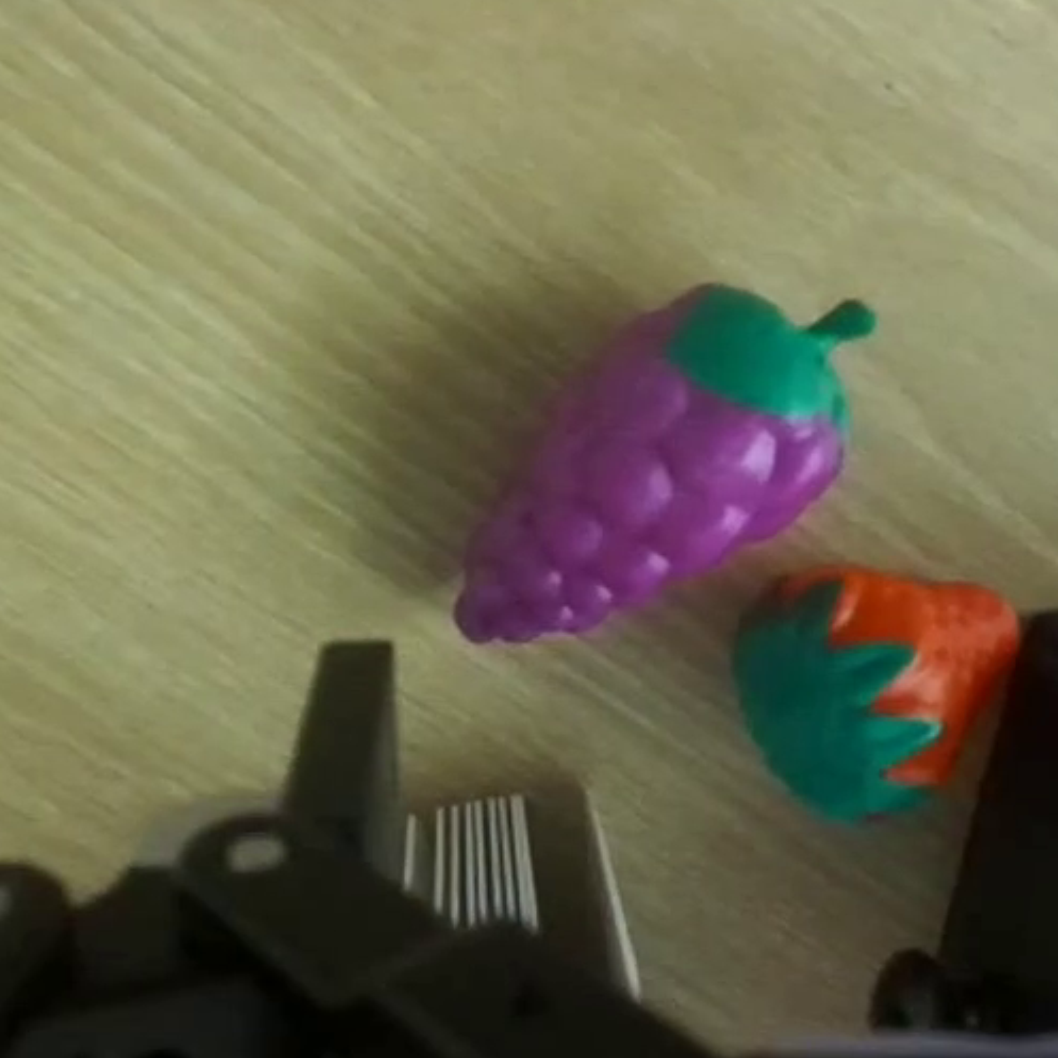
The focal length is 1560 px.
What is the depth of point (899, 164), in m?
0.274
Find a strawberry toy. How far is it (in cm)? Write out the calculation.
Position in the image: (873, 650)
Endpoints: (735, 678), (988, 712)
Size in pixels = √((988 - 735)² + (712 - 678)²) = 255 px
Real size ≈ 4.2 cm
Distance = focal length × real size / size in pixels = 1560 × 4.2 / 255 = 25.7 cm
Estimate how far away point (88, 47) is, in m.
0.263
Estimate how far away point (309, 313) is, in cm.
27.5
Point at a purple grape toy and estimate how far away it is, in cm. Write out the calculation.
Position in the image: (695, 437)
Endpoints: (467, 553), (828, 361)
Size in pixels = √((828 - 467)² + (553 - 361)²) = 409 px
Real size ≈ 6.8 cm
Distance = focal length × real size / size in pixels = 1560 × 6.8 / 409 = 25.9 cm
